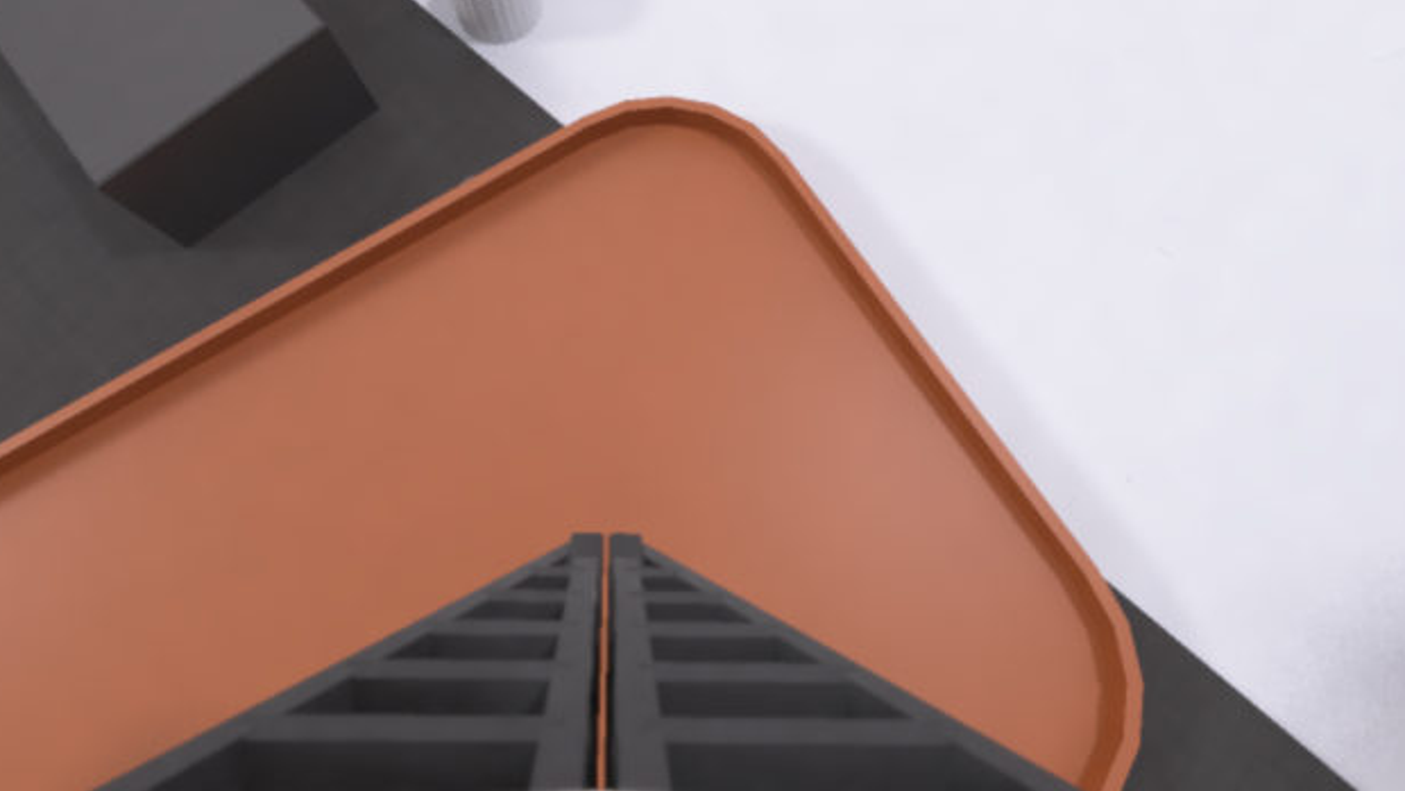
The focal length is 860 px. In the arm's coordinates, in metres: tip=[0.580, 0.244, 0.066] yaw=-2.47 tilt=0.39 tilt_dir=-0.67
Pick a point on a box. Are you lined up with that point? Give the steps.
Box: pixel (166, 48)
Where the gripper would land: (640, 590)
Error right in the picture ≈ -0.124 m
Error up in the picture ≈ 0.133 m
Picture right, in the arm's axes = (cos(yaw), sin(yaw)) = (cos(-2.47), sin(-2.47)) = (-0.783, -0.622)
Picture up, in the arm's axes = (-sin(yaw), cos(yaw)) = (0.622, -0.783)
Move = error right · picture right + error up · picture up = -0.124 · (-0.783, -0.622) + 0.133 · (0.622, -0.783) = (0.180, -0.027) m
New position = tip + move = (0.580, 0.244) + (0.180, -0.027) = (0.760, 0.217) m
Length of the move = √(0.180² + (-0.027)²) = 0.182 m
Lined up (within 0.02 m)? 0.182 ≥ 0.02, so no
